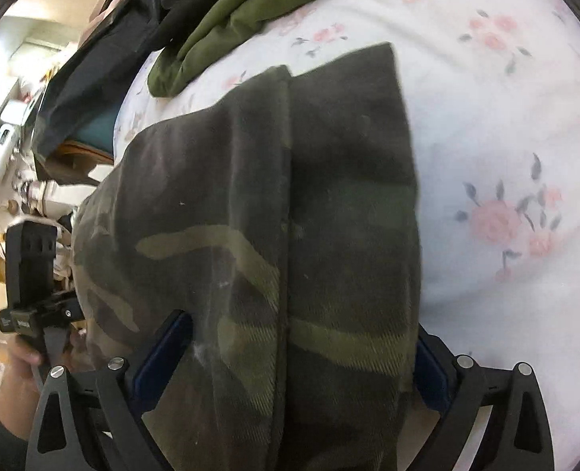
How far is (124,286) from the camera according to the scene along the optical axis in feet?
0.39

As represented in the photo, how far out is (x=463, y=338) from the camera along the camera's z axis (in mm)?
71

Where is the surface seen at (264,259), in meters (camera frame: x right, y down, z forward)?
(-0.008, 0.008, 0.081)

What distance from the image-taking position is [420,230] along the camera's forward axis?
0.302 feet

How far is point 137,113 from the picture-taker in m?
0.35

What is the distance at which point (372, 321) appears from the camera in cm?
6.8

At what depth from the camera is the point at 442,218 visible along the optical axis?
3.43 inches

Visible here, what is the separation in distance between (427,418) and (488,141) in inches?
4.92

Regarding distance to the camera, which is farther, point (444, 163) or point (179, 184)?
point (179, 184)

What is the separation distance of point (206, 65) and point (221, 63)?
0.03m

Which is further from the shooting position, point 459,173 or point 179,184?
point 179,184

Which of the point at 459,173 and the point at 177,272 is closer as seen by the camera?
the point at 459,173

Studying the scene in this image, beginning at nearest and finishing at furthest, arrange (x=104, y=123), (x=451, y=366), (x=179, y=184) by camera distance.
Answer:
(x=451, y=366) < (x=179, y=184) < (x=104, y=123)

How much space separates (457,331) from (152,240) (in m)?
0.15

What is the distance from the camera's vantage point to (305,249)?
83 mm

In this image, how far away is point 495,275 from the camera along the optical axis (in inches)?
2.69

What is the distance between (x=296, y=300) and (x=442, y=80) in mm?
128

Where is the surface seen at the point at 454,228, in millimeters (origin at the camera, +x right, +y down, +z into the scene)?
(67, -3, 83)

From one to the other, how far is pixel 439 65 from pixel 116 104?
0.59m

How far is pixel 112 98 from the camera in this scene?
1.224 feet

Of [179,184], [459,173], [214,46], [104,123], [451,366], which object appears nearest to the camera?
[451,366]

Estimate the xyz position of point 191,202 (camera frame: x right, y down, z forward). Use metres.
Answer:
(-0.046, -0.016, 0.108)
